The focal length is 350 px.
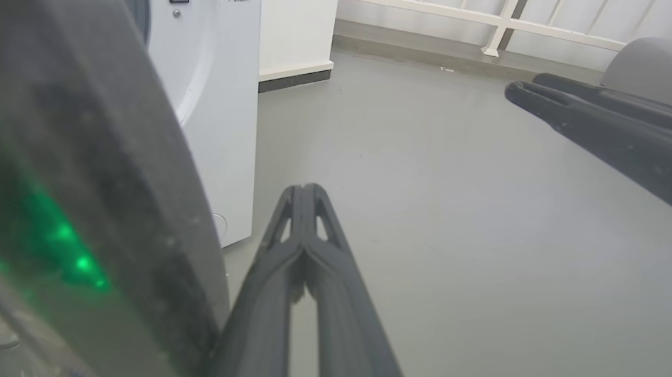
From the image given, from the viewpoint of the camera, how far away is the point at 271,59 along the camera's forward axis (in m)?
1.174

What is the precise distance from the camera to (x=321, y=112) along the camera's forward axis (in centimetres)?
118.5

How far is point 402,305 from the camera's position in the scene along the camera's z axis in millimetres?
678

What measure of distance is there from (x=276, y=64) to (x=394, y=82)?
53.3cm

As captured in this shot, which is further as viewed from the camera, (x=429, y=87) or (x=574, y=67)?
(x=574, y=67)

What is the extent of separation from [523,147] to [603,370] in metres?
0.755

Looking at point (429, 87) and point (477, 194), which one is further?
point (429, 87)

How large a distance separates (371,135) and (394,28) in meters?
1.075

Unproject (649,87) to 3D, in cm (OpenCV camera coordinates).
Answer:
(101.3, -32.6, 112.3)

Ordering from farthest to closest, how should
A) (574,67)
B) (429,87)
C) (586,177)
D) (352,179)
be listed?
(574,67) → (429,87) → (586,177) → (352,179)

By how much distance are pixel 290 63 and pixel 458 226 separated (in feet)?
2.656

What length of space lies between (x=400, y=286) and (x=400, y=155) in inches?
18.48

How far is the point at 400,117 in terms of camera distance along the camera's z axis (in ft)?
4.102

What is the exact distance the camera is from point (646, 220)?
99.3 centimetres

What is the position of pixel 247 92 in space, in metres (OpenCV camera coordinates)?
(-0.125, -0.135, 0.481)

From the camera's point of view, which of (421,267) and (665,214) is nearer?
(421,267)

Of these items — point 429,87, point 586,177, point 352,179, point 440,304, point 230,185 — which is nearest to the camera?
point 230,185

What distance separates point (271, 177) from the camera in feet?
2.927

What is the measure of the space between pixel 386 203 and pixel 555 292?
40.3cm

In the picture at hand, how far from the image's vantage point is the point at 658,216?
101.9 cm

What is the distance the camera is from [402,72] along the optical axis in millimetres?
1591

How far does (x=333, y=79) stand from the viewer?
4.591ft

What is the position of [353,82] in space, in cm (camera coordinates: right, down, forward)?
(6.9, -43.1, 140.9)
